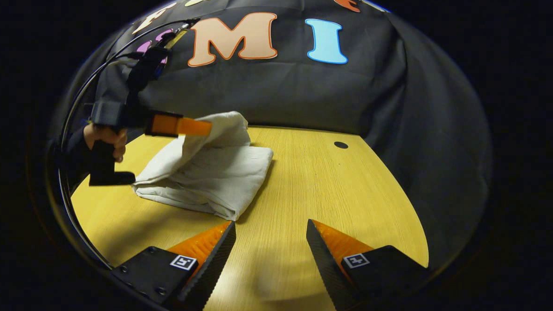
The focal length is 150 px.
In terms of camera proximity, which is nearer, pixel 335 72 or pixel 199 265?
pixel 199 265

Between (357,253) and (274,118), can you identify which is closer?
(357,253)

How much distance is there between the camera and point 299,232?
219mm

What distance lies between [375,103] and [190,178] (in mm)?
710

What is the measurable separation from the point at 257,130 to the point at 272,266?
0.571 m

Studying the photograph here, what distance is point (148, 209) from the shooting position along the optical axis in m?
0.221

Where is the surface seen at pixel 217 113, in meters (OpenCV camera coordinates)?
(-0.274, -0.227, 0.632)

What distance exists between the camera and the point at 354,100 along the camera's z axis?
516 mm

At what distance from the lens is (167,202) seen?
0.244 metres

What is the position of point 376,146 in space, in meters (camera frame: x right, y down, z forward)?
(0.459, -0.052, 0.576)

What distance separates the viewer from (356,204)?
27.6 centimetres

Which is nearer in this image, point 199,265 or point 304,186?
point 199,265

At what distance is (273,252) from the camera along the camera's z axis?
7.24 inches

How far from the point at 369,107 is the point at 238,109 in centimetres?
56.8

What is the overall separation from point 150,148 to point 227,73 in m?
0.470

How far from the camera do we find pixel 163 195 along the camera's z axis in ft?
0.826

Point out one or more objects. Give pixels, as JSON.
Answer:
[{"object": "trousers", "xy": [214, 177]}]

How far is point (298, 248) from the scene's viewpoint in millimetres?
190
